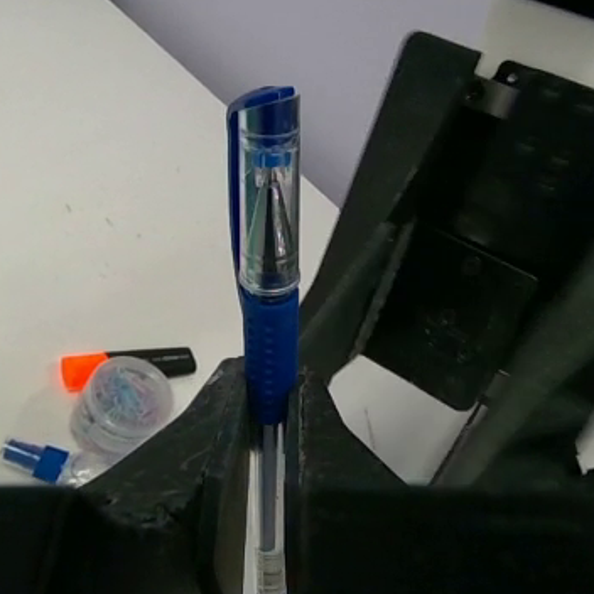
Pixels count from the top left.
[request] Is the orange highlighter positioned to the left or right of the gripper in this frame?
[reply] left
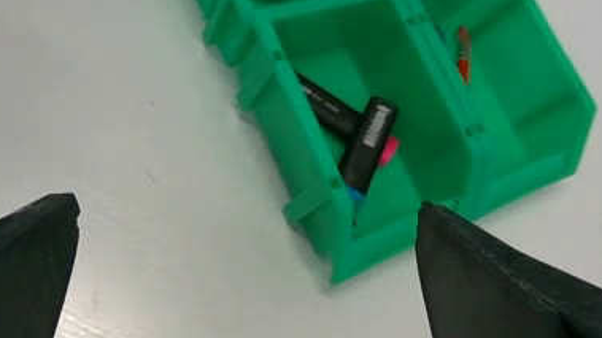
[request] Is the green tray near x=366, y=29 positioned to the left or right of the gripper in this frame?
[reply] right
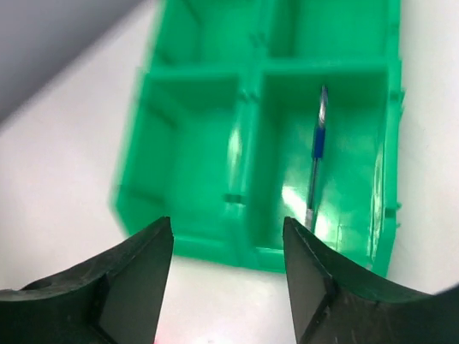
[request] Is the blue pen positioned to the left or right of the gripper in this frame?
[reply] right
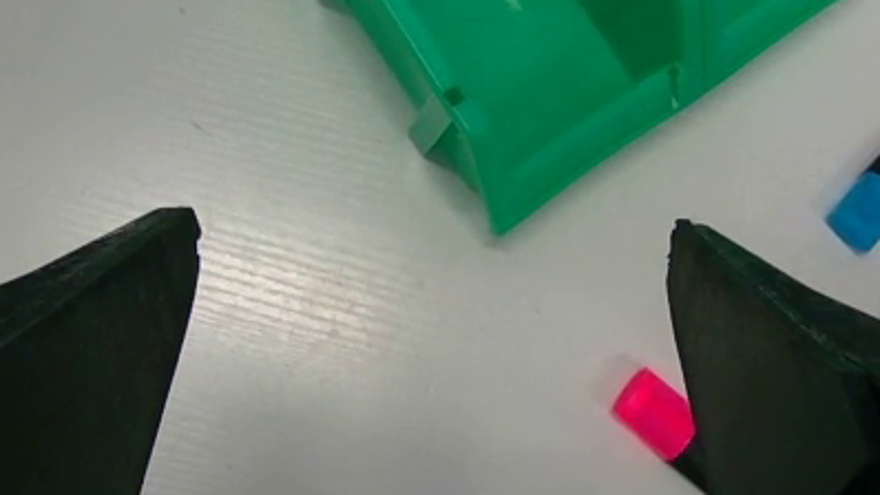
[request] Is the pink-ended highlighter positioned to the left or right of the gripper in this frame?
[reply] right
